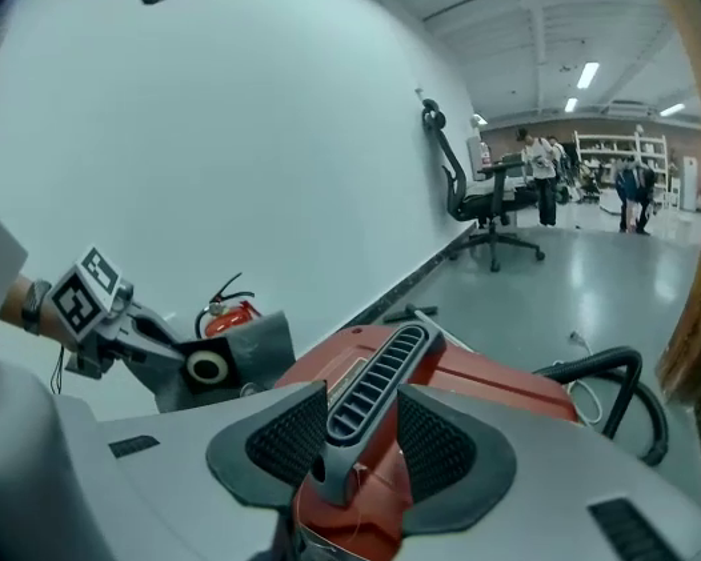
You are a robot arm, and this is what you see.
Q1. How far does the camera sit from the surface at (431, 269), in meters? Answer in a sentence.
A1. The camera sees the surface at (431, 269) at a depth of 1.34 m.

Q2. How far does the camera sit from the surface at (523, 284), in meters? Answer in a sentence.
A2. The camera sees the surface at (523, 284) at a depth of 0.90 m.

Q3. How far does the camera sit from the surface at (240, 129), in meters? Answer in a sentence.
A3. The camera sees the surface at (240, 129) at a depth of 0.50 m.

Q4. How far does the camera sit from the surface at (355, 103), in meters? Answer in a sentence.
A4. The camera sees the surface at (355, 103) at a depth of 0.77 m.

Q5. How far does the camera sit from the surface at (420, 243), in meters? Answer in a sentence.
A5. The camera sees the surface at (420, 243) at a depth of 1.23 m.

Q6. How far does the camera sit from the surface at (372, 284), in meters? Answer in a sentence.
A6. The camera sees the surface at (372, 284) at a depth of 0.96 m.

